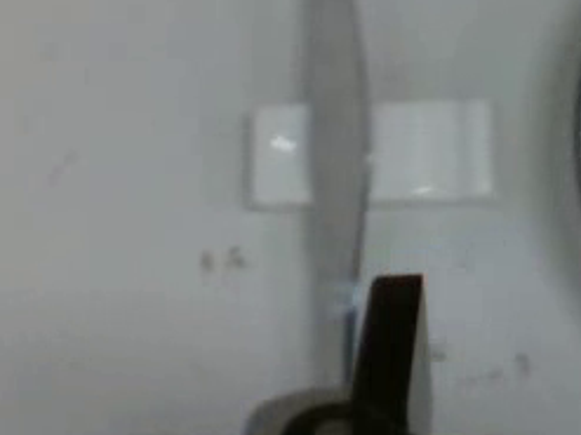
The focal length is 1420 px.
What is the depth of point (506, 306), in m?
0.42
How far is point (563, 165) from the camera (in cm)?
43.1
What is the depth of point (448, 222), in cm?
43.1
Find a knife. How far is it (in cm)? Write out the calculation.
Position in the image: (339, 137)
Edge pixels: (310, 153), (371, 152)
Span in pixels = sqrt((371 - 310)^2 + (153 - 152)^2) = 61 px
Actual span ≈ 1.9 cm
Depth = focal length * actual span / span in pixels = 1420 * 1.9 / 61 = 44.2 cm
